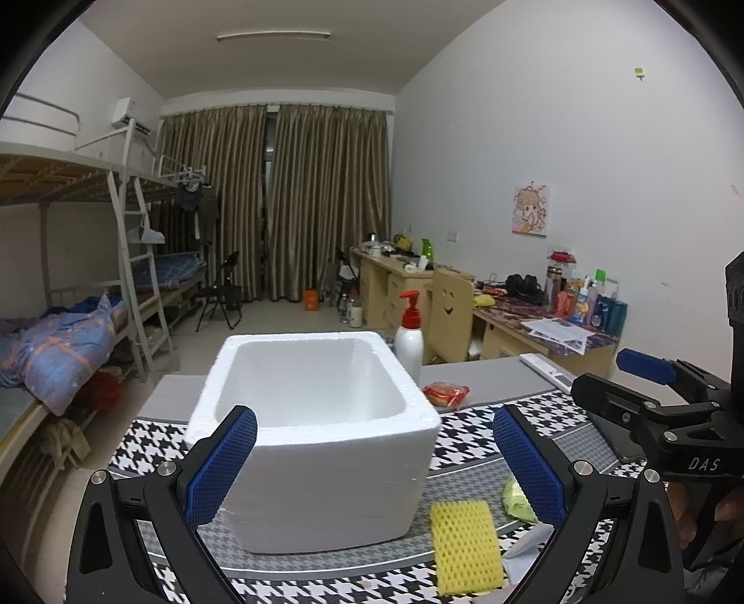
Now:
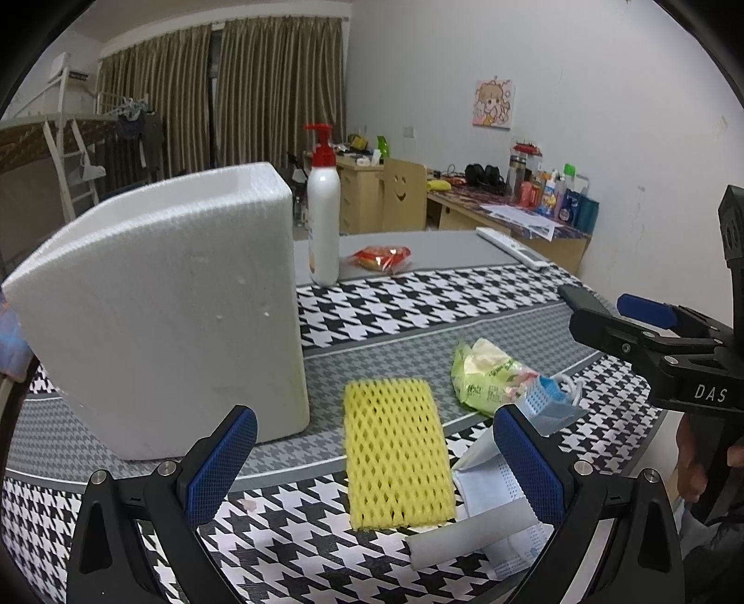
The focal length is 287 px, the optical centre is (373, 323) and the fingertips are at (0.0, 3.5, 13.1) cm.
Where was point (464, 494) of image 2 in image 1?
[509, 571]
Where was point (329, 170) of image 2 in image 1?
[414, 331]
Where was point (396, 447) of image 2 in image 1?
[468, 545]
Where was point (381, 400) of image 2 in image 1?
[456, 515]
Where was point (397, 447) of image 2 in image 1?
[468, 545]
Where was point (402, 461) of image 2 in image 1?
[472, 553]
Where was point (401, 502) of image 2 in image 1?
[471, 577]
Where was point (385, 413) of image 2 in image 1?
[460, 524]
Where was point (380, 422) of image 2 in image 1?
[457, 529]
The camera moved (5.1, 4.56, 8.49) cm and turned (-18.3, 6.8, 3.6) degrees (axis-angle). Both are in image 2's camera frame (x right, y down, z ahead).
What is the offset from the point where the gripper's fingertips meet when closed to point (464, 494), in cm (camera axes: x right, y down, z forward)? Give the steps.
Same point in image 1: (509, 571)
Lens distortion: too large to triangulate
Depth by eye: about 13.2 cm
Right of the camera: about 5.0 cm
Down from the camera: about 9.4 cm
Offset = (right, down, depth) - fingertips = (5.0, 9.4, 13.2) - (0.0, 3.5, 13.1) = (5.0, 5.9, 0.1) cm
Between the fingers? no
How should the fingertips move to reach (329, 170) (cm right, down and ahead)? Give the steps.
Same point in image 1: (414, 331)
Lens distortion: too large to triangulate
Depth by eye: about 24.4 cm
Right of the camera: about -4.3 cm
Down from the camera: about -14.7 cm
Offset = (right, down, depth) - fingertips = (-4.3, -14.7, 24.4) - (0.0, 3.5, 13.1) = (-4.3, -18.2, 11.3) cm
Between the fingers? no
